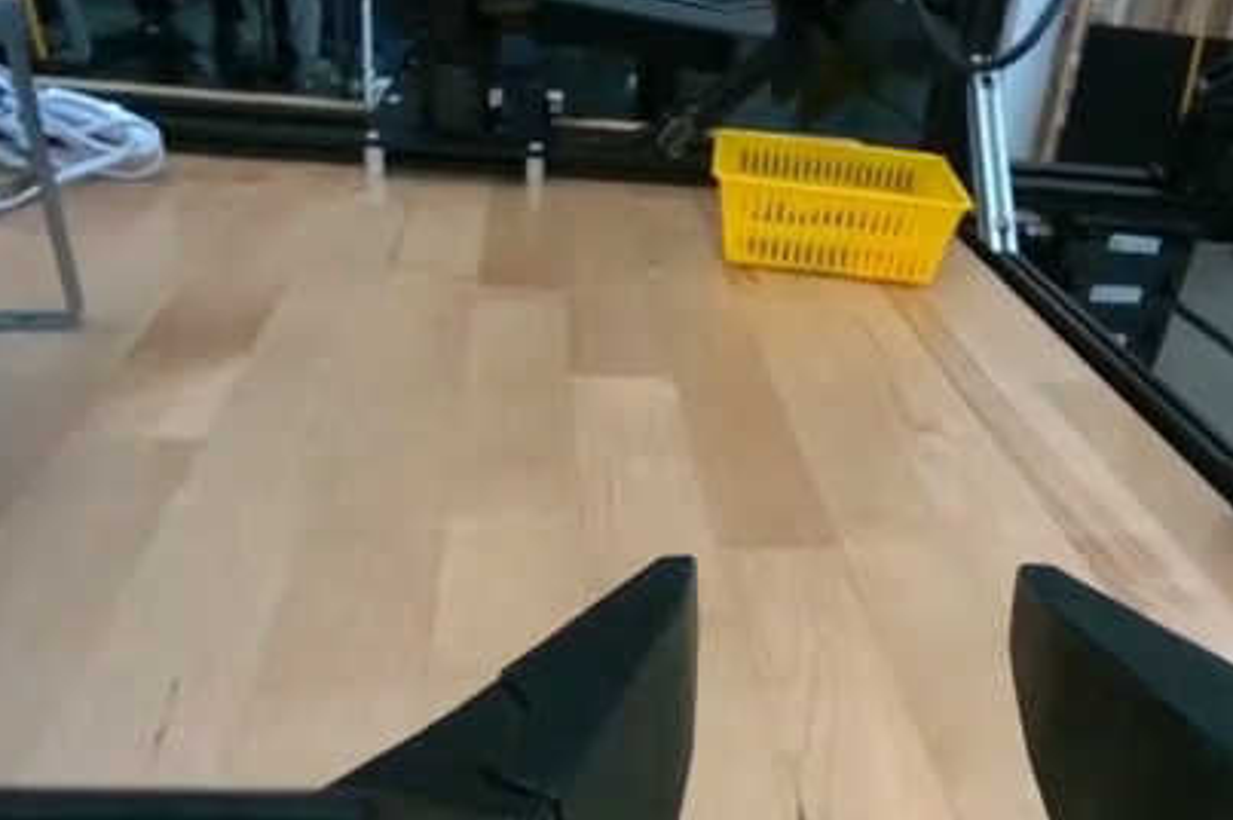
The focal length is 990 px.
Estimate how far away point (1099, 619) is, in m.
0.089
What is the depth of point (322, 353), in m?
0.436
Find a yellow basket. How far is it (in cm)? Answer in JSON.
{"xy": [839, 206], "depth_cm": 57.5}
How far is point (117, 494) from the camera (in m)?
0.333
